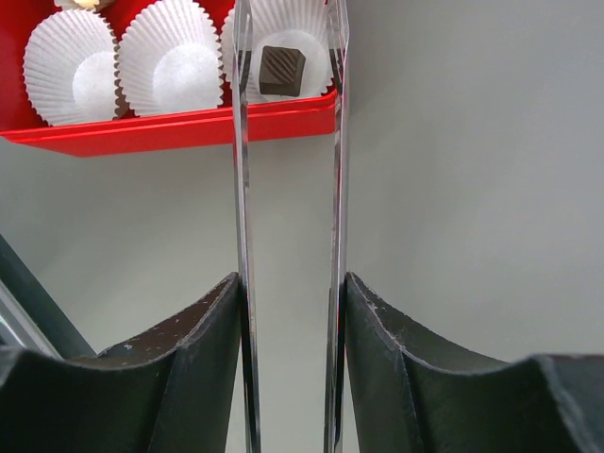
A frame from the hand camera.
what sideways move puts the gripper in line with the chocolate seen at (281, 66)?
left by 8 millimeters
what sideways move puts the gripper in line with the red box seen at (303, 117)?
right by 5 millimeters
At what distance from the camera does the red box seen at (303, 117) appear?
200 millimeters
